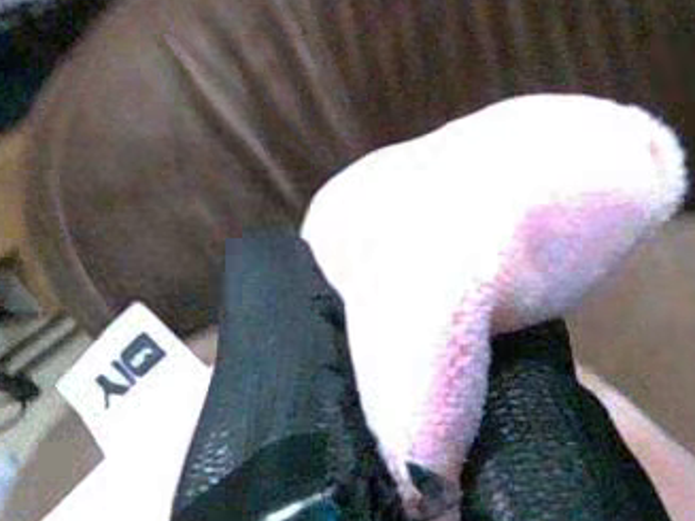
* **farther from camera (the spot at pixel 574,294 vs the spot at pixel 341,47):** the spot at pixel 341,47
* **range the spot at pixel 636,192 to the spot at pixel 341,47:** 69.8 cm
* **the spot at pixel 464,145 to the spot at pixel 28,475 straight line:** 67.6 cm
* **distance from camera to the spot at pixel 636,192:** 6.5 cm
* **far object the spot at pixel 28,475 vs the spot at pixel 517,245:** the spot at pixel 28,475
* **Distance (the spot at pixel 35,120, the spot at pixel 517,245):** 76.7 cm
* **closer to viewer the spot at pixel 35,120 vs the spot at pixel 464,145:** the spot at pixel 464,145
